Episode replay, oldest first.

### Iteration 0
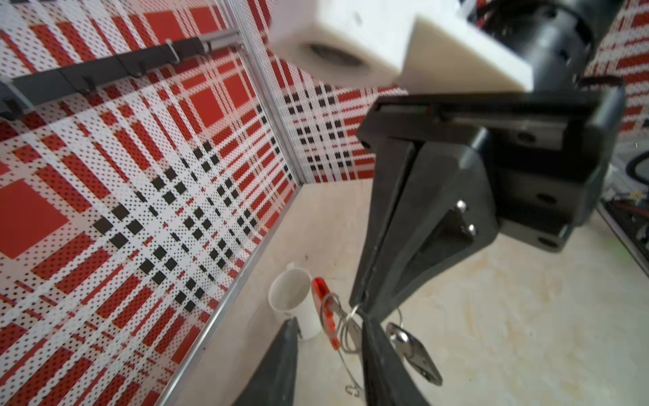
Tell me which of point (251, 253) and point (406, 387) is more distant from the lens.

point (251, 253)

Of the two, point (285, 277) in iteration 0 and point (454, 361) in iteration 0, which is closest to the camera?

point (454, 361) in iteration 0

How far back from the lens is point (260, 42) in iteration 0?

around 63.2cm


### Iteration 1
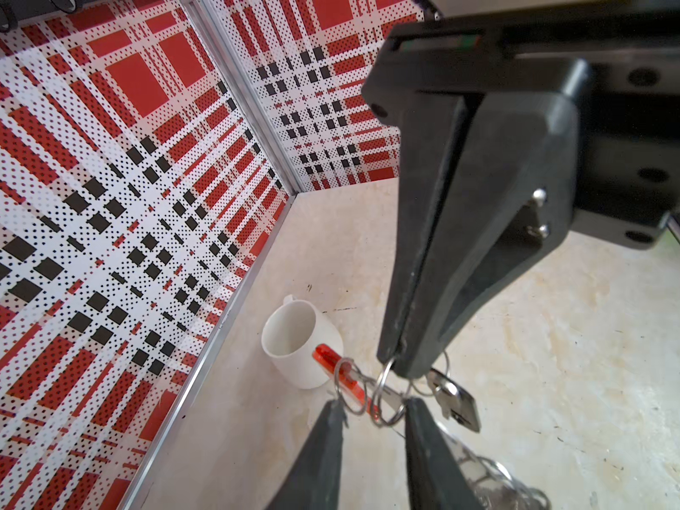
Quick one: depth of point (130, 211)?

around 48.8cm

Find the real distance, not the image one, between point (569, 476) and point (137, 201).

around 65.5cm

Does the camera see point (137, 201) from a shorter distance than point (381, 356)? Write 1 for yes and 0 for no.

0

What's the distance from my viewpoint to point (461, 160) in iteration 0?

around 8.3cm


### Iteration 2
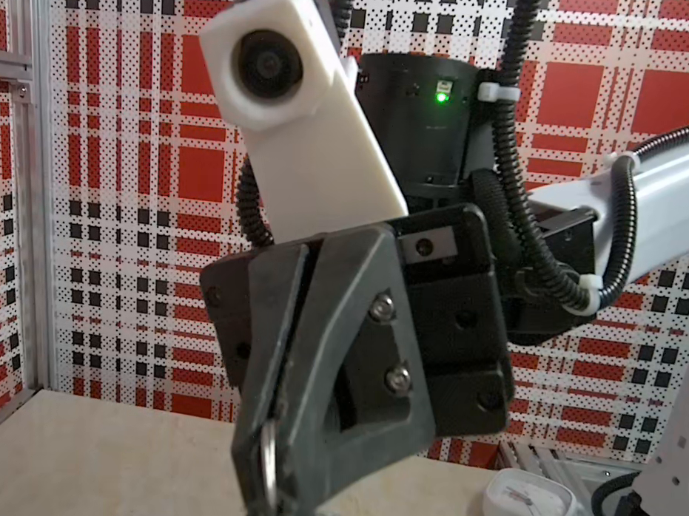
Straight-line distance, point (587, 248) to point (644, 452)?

around 66.3cm

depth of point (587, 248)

around 27.3cm

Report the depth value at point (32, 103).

around 65.2cm


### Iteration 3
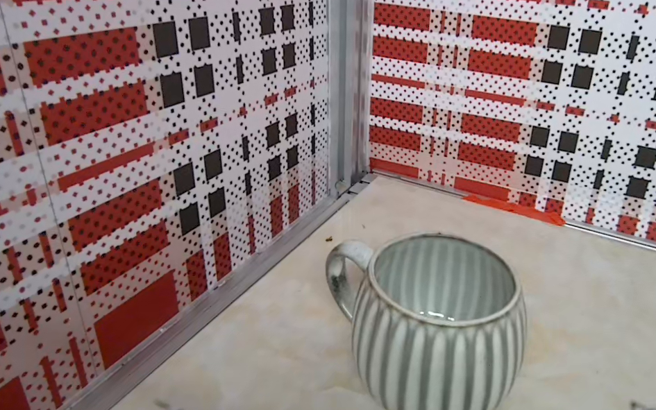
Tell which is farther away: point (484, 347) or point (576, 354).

point (576, 354)

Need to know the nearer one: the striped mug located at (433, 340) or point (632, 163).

the striped mug located at (433, 340)

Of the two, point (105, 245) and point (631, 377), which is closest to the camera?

point (631, 377)

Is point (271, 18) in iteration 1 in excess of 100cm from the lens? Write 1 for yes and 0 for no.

0

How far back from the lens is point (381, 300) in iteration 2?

around 14.7cm

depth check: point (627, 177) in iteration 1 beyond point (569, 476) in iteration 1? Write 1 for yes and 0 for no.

0

